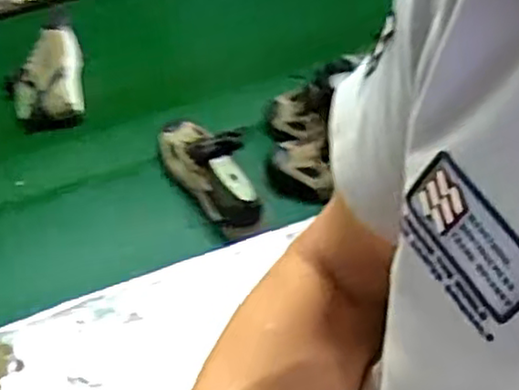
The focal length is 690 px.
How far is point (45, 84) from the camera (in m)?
1.254
